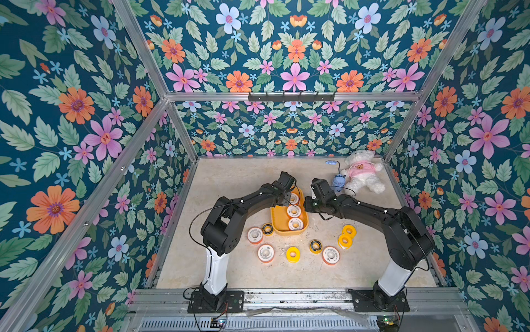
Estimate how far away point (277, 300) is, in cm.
76.5
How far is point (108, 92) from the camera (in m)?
0.663
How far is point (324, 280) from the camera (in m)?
0.803
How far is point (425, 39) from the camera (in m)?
0.782
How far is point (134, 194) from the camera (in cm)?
78.5
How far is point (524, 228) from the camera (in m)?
0.573
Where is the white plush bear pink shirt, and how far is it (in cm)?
(361, 170), 105.9 cm
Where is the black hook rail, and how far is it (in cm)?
(265, 98), 93.7 cm
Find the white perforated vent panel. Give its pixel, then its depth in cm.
(303, 324), 71.2 cm
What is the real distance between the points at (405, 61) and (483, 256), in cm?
78.2
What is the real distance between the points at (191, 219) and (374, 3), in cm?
113.0
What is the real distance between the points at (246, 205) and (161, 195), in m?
0.609
